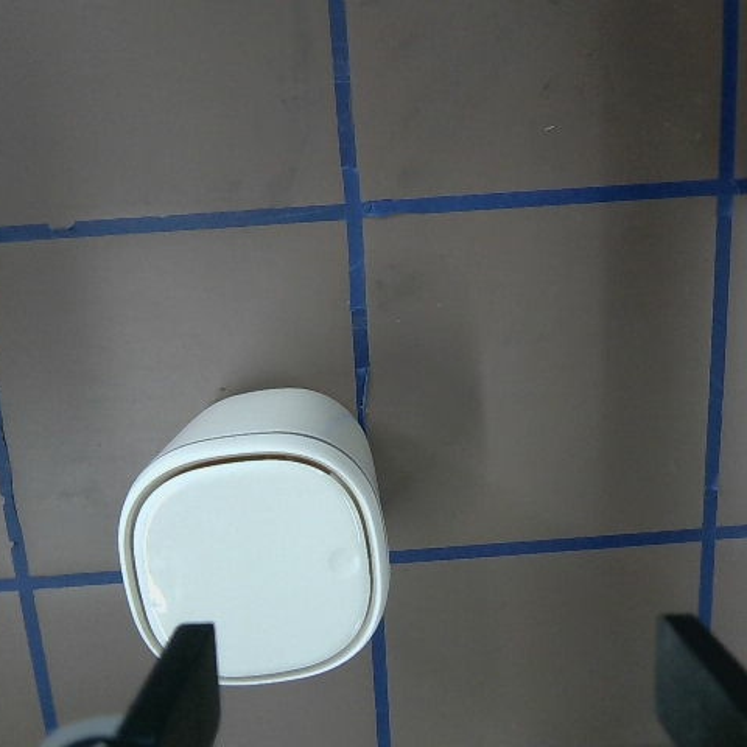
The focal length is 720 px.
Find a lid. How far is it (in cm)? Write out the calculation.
Position in the image: (248, 545)
Edge pixels: (137, 585), (368, 550)
Apparent size = sqrt((368 - 137)**2 + (585 - 550)**2) = 234 px
Actual size ~ 11.3 cm
Distance = focal length * actual size / apparent size = 720 * 11.3 / 234 = 34.8 cm
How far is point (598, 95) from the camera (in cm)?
43.5
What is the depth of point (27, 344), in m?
0.457
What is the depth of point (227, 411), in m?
0.413
